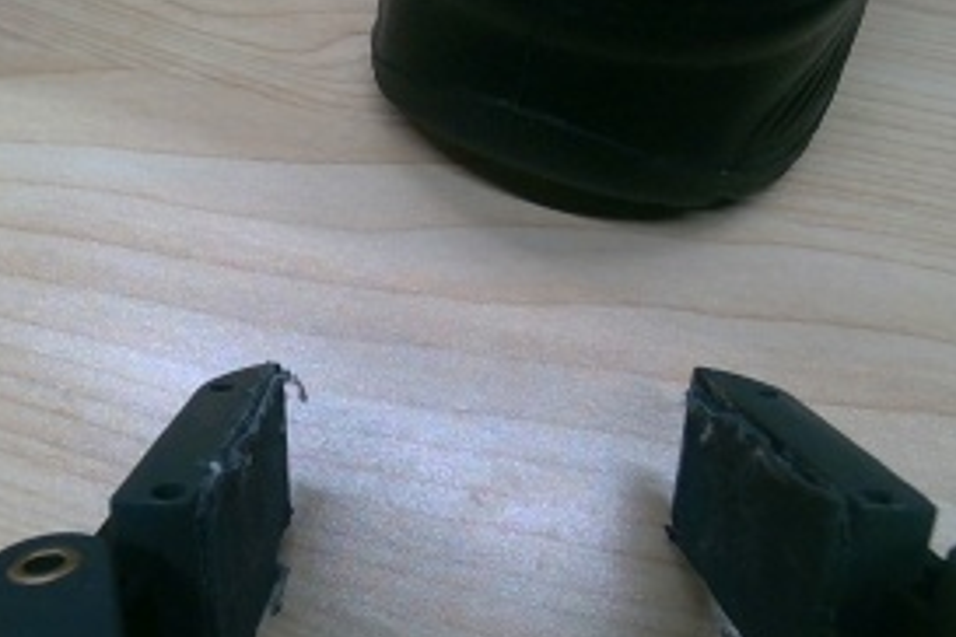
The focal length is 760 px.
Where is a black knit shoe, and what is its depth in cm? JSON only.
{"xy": [628, 92], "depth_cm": 11.6}
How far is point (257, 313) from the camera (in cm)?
12.5
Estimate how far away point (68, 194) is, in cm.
13.7
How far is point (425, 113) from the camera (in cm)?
13.5
